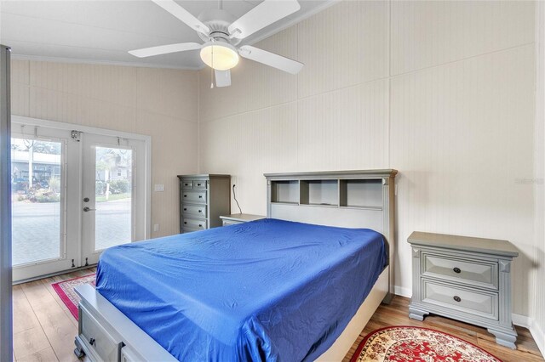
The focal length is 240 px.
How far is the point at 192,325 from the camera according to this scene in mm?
1027

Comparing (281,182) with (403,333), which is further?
(281,182)

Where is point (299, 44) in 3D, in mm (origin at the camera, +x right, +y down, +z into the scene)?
(385, -1963, 3506)

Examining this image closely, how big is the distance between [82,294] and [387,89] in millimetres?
3402

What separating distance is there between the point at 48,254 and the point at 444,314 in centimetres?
455

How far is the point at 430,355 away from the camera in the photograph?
172 cm

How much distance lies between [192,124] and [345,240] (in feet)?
12.8

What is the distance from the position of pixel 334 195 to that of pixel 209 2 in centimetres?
275

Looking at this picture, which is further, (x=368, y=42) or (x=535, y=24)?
(x=368, y=42)

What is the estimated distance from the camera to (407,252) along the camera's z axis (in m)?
2.66

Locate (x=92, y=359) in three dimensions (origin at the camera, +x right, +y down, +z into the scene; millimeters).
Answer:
(-1169, 1158, 1584)

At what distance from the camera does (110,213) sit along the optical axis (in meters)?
3.77

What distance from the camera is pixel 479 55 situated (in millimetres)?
2301

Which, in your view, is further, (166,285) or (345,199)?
(345,199)

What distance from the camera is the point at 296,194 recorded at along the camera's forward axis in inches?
136

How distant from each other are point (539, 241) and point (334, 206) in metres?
1.73

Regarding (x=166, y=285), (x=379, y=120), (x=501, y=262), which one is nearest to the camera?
(x=166, y=285)

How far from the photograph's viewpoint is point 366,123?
2.92 m

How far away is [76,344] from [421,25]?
166 inches

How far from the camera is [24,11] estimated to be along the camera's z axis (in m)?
2.23

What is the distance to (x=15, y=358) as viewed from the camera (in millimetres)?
1728

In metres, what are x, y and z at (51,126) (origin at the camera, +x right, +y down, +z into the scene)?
(-2.87, -0.71, 3.18)

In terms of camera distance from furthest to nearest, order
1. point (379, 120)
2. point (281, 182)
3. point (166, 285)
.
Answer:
point (281, 182), point (379, 120), point (166, 285)
